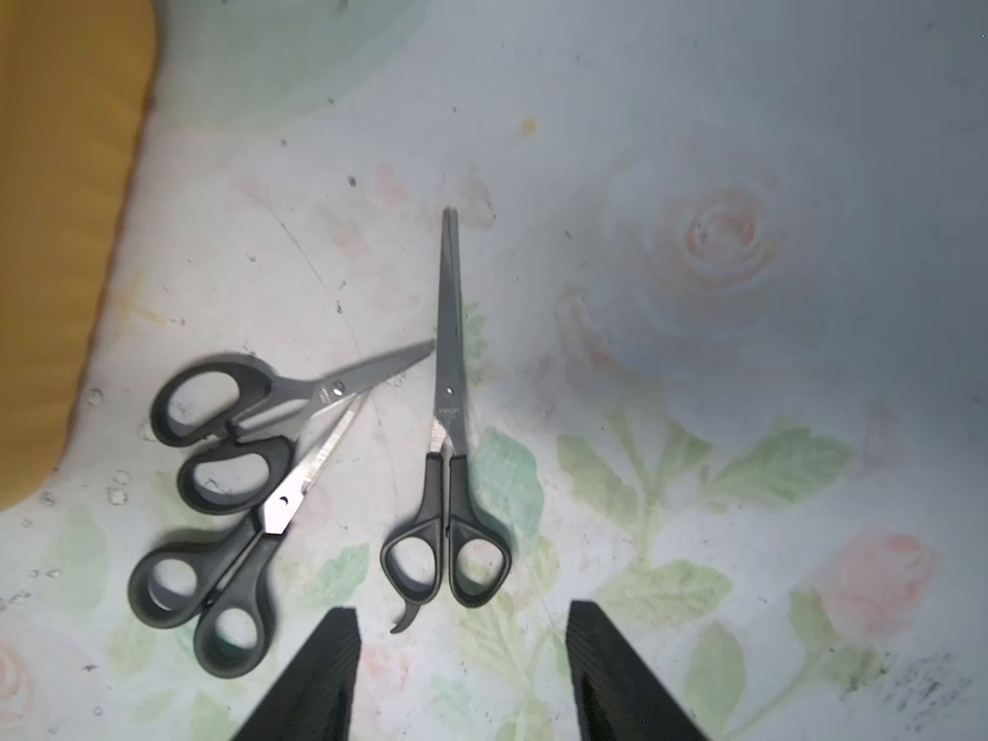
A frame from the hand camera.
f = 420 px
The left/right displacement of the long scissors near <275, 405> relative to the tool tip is 79mm left.
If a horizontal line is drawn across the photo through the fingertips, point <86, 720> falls below it.
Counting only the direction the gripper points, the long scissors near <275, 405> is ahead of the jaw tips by 95mm.
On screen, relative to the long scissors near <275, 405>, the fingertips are lower.
